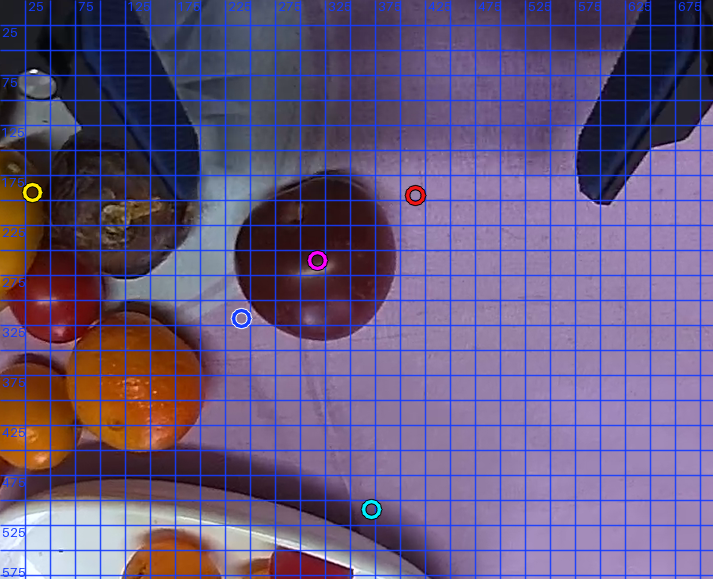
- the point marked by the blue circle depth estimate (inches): 6.4
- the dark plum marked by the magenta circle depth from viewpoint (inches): 4.7
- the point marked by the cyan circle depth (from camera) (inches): 8.0
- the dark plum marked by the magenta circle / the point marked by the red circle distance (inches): 1.5
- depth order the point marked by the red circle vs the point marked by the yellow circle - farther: point marked by the red circle
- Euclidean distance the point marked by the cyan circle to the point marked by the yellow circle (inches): 6.5
